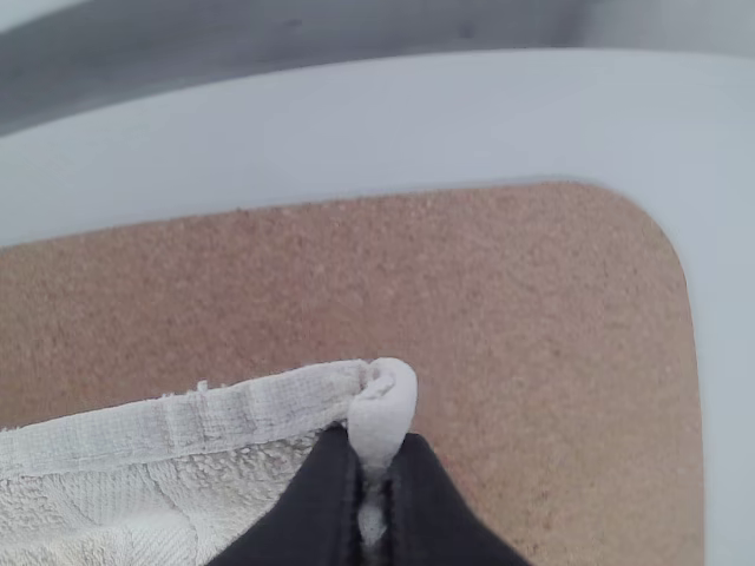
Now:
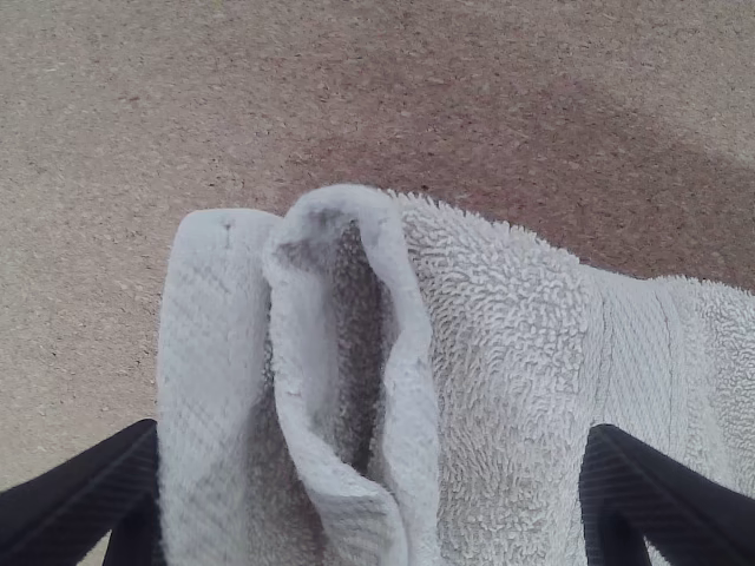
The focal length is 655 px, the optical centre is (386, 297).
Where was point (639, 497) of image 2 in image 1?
on the gripper
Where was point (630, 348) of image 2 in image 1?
out of view
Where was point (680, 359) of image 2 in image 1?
out of view
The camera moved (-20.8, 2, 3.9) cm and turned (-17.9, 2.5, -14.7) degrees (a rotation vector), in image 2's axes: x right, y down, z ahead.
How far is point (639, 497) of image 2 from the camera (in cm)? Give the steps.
Same point in image 1: it moves with the camera, so can't triangulate
Depth by eye: about 7.4 cm
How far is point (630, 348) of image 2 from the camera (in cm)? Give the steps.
Same point in image 1: out of view, so can't triangulate
Depth by eye: about 15.5 cm
